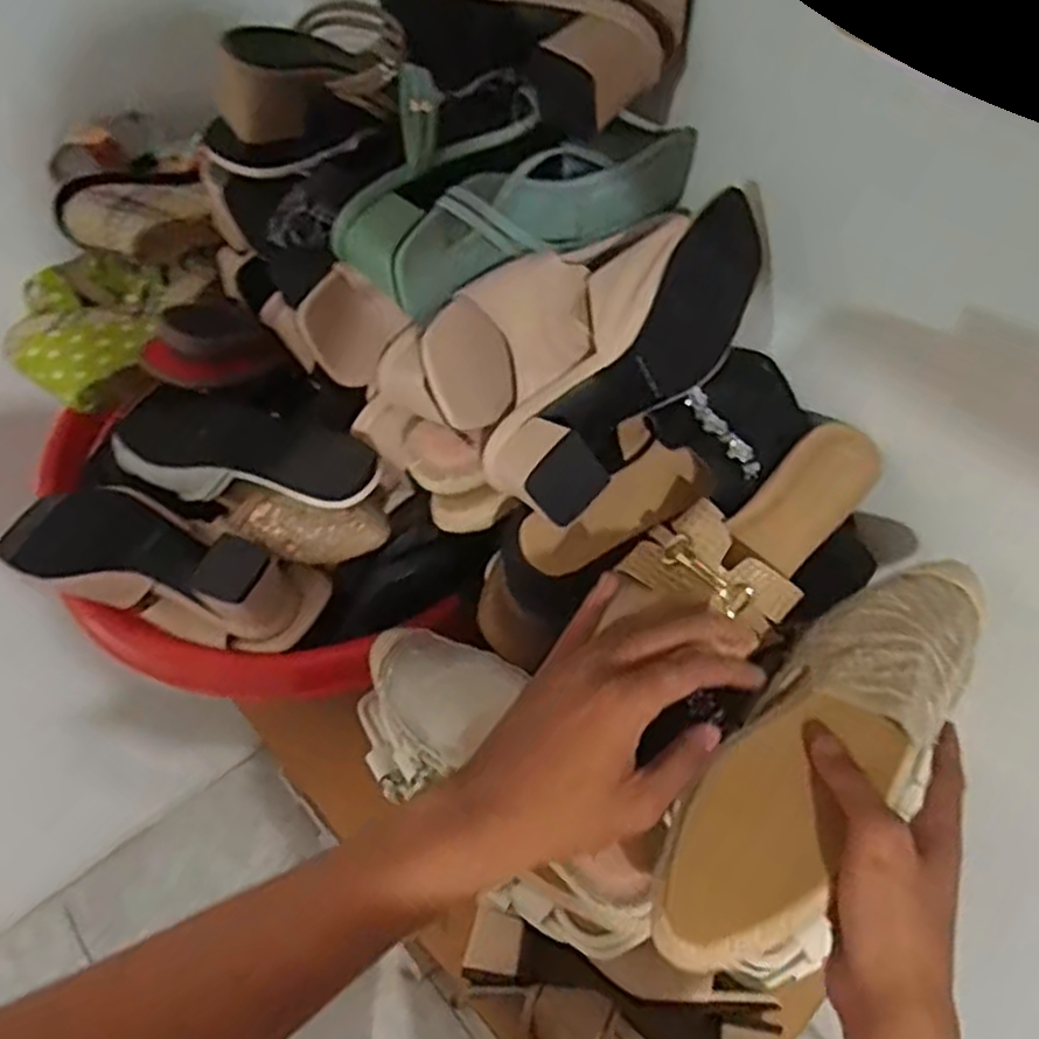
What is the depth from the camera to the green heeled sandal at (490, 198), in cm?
54.3
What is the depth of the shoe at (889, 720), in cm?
45.0
